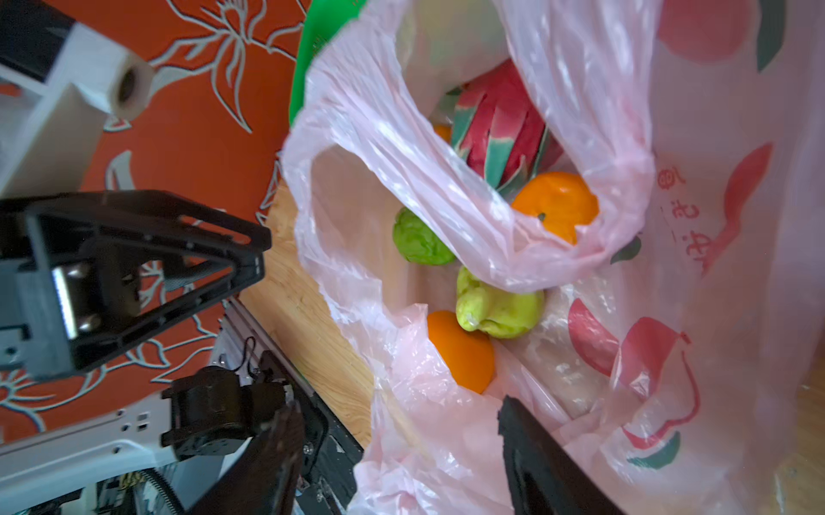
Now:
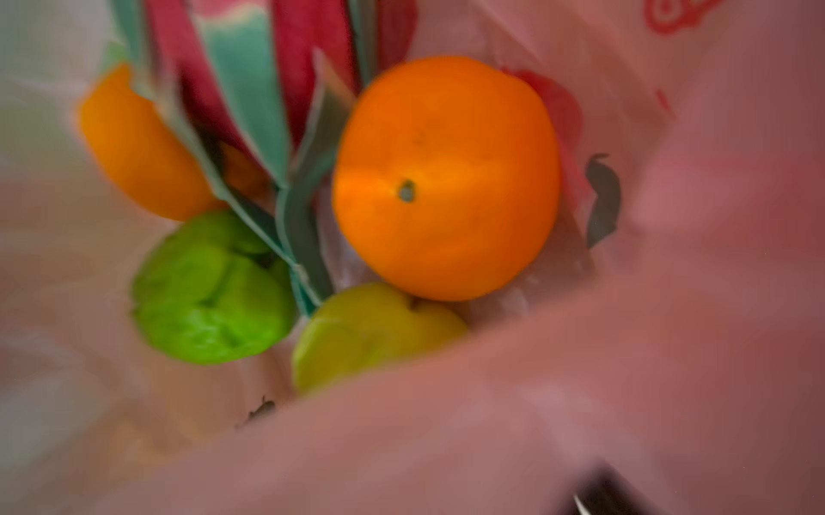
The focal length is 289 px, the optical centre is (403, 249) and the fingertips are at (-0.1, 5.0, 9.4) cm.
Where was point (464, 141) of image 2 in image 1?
[568, 208]
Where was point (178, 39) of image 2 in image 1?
[477, 137]
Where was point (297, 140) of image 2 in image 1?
[502, 183]
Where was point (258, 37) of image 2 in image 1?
[507, 147]
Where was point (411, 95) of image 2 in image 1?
[554, 185]
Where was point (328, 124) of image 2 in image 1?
[515, 181]
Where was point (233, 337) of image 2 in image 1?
[435, 250]
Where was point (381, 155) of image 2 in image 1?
[535, 201]
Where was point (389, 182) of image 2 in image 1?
[536, 211]
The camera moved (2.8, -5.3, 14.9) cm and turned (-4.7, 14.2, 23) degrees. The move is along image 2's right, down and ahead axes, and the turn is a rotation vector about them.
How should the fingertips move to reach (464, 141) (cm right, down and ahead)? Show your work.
Same point in image 1: (568, 208)
Lens distortion: small
Corrected for the turn = (568, 208) rotated by (4.7, -14.2, -23) degrees = (457, 145)
Disparity in x = 457 - 464 = -7 px, too small to triangulate
Depth ≈ 7.6 cm
Right of the camera ≈ 1.6 cm
Down from the camera ≈ -2.6 cm
Offset = (right, down, depth) - fingertips = (1.6, -2.6, 7.6) - (-0.1, 5.0, 9.4) = (1.7, -7.6, -1.8) cm
If I closed now, would that point be between the fingertips? no
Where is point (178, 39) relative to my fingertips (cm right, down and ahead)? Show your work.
Same point in image 1: (477, 137)
Lens distortion: small
Corrected for the turn = (477, 137) rotated by (4.7, -14.2, -23) degrees = (352, 104)
Disparity in x = 352 - 178 = 174 px
Pixels from centre = 352 - 403 = -51 px
Depth = (focal length · move right - pixels from centre · move ahead) / disparity = (289 · 2.8 - (-51) · 14.9) / 174 = (809.2 - (-759.9)) / 174 = 1569.1 / 174 = 9.0 cm
Right of the camera ≈ -7.0 cm
Down from the camera ≈ -6.1 cm
Offset = (right, down, depth) - fingertips = (-7.0, -6.1, 9.0) - (-0.1, 5.0, 9.4) = (-6.9, -11.1, -0.4) cm
If I closed now, would that point be between the fingertips? no
